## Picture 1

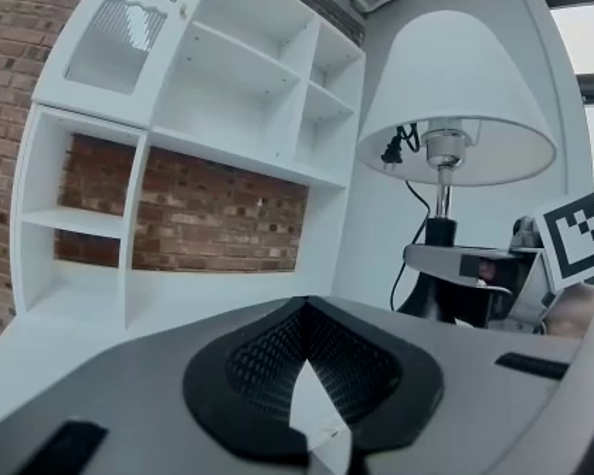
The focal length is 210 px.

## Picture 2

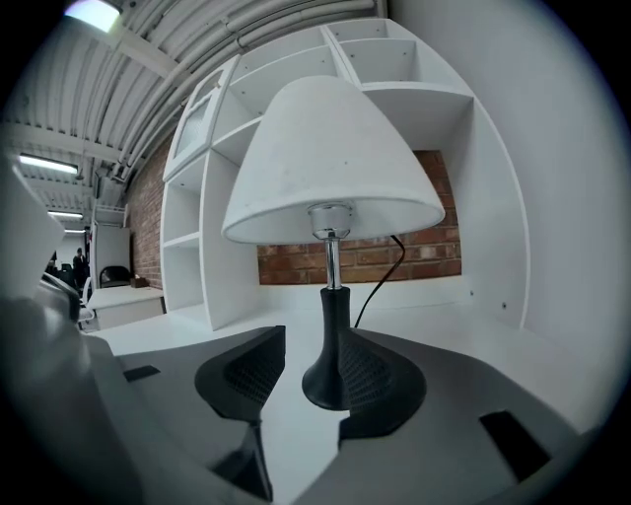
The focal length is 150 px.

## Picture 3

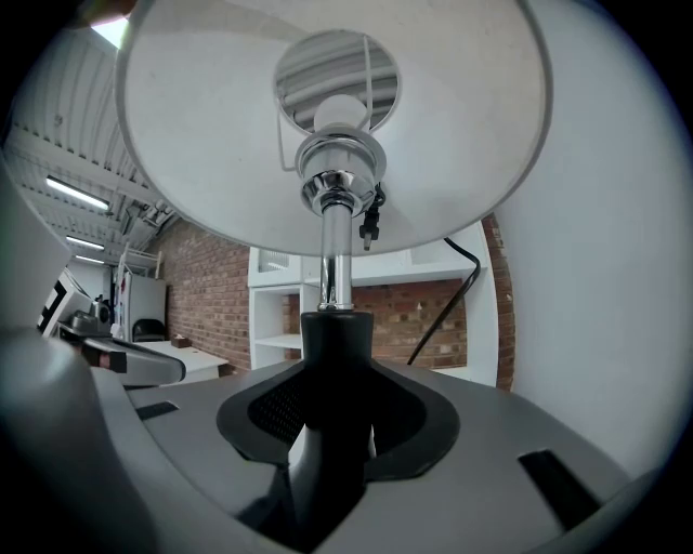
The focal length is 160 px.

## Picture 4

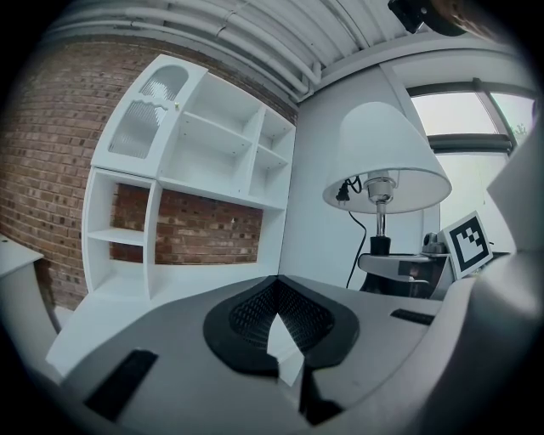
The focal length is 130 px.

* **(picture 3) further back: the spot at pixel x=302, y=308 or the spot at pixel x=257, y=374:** the spot at pixel x=302, y=308
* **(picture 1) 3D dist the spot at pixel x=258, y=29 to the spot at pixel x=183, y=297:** 112.2 centimetres
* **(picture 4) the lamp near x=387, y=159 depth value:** 10.5 centimetres
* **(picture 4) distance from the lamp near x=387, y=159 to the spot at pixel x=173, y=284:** 88.5 centimetres
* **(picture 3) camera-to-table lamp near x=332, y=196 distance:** 9.4 centimetres
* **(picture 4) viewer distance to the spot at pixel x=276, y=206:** 76.5 centimetres
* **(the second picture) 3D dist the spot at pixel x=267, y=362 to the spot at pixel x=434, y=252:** 56.3 centimetres
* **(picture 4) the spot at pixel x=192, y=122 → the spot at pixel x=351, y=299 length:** 78.4 centimetres
